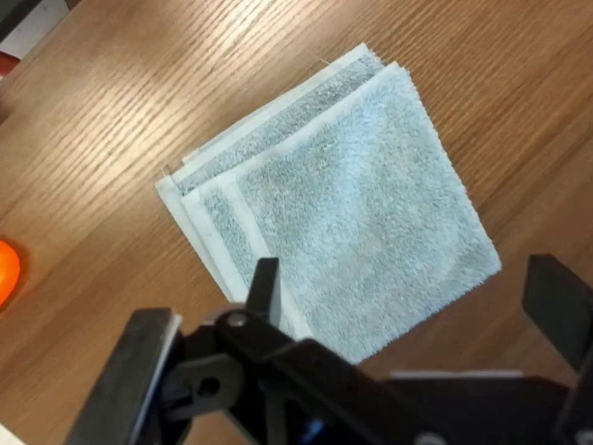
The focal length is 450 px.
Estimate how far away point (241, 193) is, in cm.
31.8
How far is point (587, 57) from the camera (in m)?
0.327
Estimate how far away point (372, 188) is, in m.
0.325
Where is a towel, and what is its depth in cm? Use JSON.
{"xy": [344, 201], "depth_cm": 32.5}
